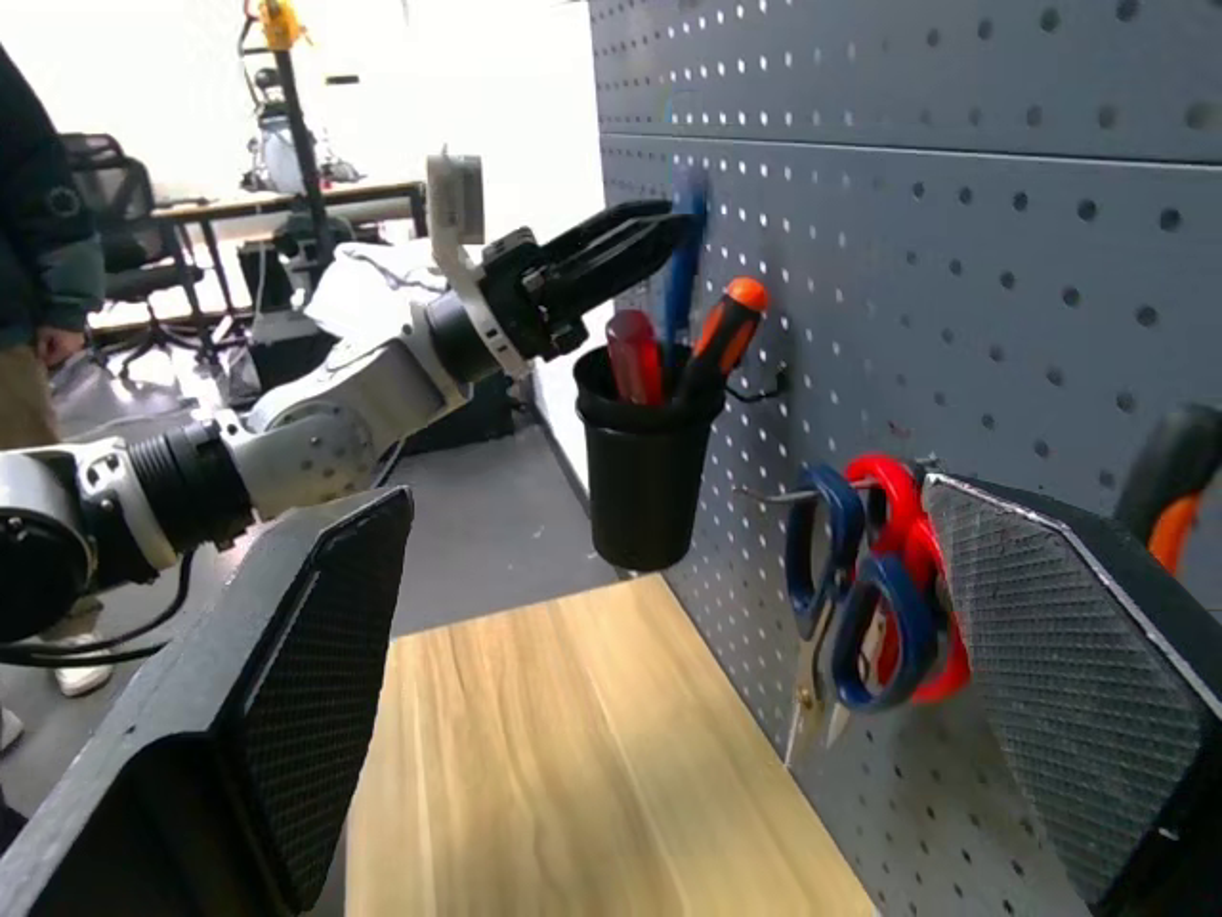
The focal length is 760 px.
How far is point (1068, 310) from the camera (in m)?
0.215
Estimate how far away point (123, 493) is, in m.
0.335
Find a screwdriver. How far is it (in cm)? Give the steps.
Pixel: (732, 323)
Opposite edges: (695, 396), (753, 279)
Size in pixels = √((753 - 695)² + (396 - 279)²) = 131 px
Real size ≈ 6.4 cm
Distance from the camera = focal length · real size / size in pixels = 760 · 6.4 / 131 = 37.1 cm
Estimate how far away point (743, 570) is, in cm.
51.1
